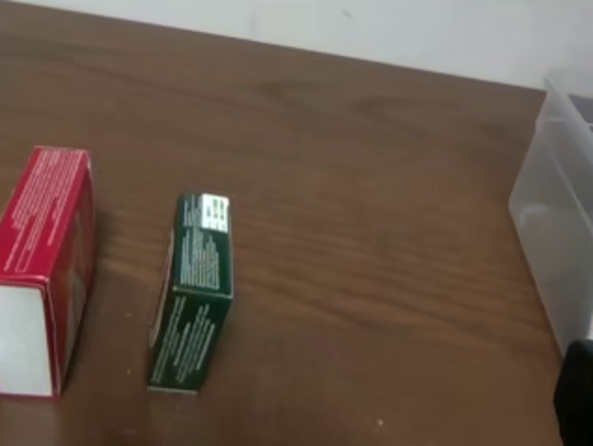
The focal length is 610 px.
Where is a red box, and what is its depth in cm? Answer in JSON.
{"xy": [34, 275], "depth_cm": 22.3}
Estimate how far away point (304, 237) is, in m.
0.372
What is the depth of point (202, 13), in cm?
59.9
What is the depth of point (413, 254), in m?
0.371
